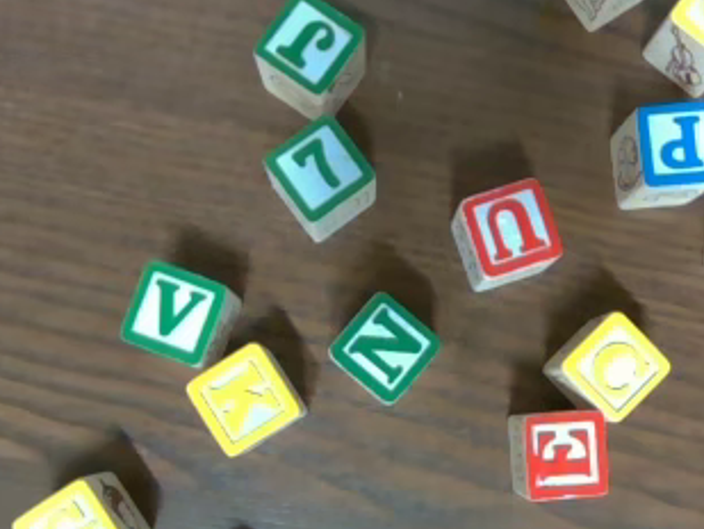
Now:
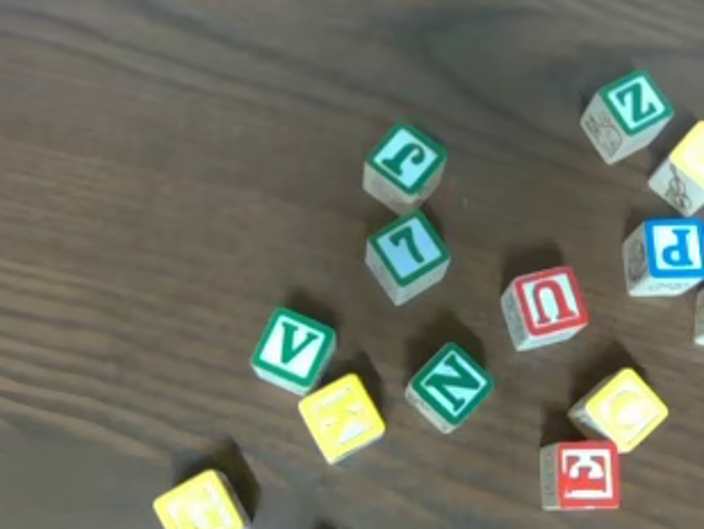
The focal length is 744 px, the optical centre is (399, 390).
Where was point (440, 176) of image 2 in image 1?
[363, 64]
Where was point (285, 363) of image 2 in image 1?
[166, 335]
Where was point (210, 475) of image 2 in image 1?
[81, 485]
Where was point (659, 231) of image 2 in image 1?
[657, 122]
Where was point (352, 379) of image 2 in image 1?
[253, 350]
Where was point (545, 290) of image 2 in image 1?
[504, 214]
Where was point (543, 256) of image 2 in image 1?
[505, 163]
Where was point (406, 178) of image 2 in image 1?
[311, 72]
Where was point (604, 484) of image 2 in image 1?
[588, 466]
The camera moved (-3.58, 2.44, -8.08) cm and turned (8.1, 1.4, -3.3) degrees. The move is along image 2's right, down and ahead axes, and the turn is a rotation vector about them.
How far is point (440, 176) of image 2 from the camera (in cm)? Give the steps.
In image 1: (363, 64)
Lens distortion: small
Corrected for the turn = (363, 64) rotated by (-8.1, -1.4, 3.3) degrees = (362, 181)
Disparity in x = 362 - 440 = -78 px
Pixels from centre = 362 - 399 = -37 px
Depth = (focal length * move right - pixels from centre * move ahead) / disparity = (744 * (-3.58) - (-37) * (-8.08)) / (-78) = (-2663.52 - 298.96) / (-78) = -2962.48 / (-78) = 38.0 cm
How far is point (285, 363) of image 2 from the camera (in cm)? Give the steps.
In image 1: (166, 335)
Lens distortion: small
Corrected for the turn = (166, 335) rotated by (-8.1, -1.4, 3.3) degrees = (147, 426)
Disparity in x = 147 - 285 = -138 px
Pixels from centre = 147 - 399 = -252 px
Depth = (focal length * move right - pixels from centre * move ahead) / disparity = (744 * (-3.58) - (-252) * (-8.08)) / (-138) = (-2663.52 - 2036.16) / (-138) = -4699.68 / (-138) = 34.1 cm
